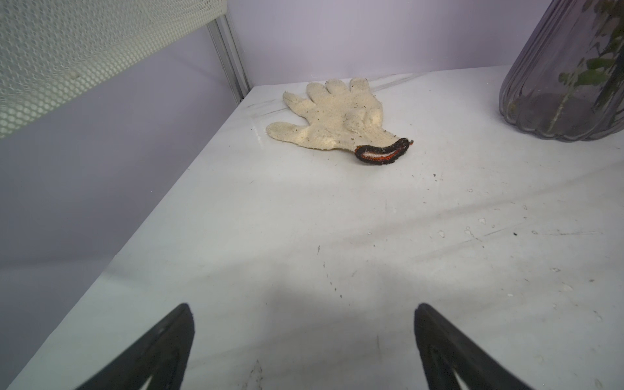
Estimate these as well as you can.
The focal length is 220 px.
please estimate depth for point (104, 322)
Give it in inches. 6.8 in.
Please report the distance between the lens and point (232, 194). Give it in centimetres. 24.2 cm.
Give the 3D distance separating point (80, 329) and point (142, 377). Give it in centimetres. 18.4 cm.
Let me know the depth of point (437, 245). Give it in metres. 0.167 m.
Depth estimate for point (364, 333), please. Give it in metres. 0.139 m.
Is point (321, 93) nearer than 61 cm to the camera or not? Yes.
